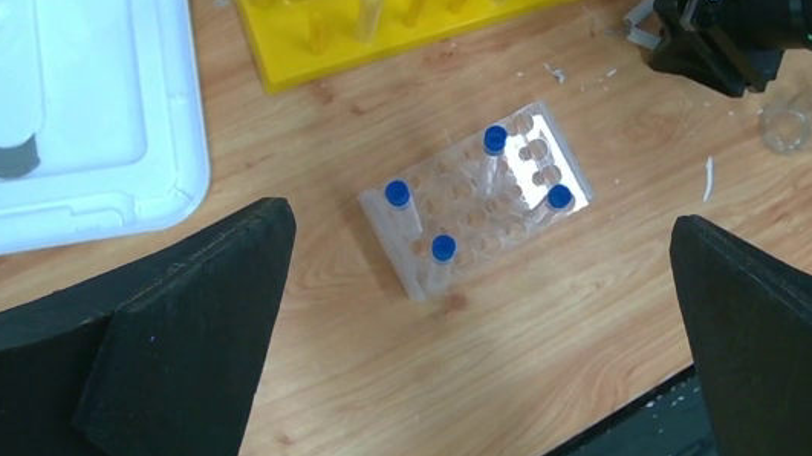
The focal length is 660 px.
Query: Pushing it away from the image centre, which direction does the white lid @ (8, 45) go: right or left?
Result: Left.
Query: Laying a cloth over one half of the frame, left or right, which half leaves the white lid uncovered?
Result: Right.
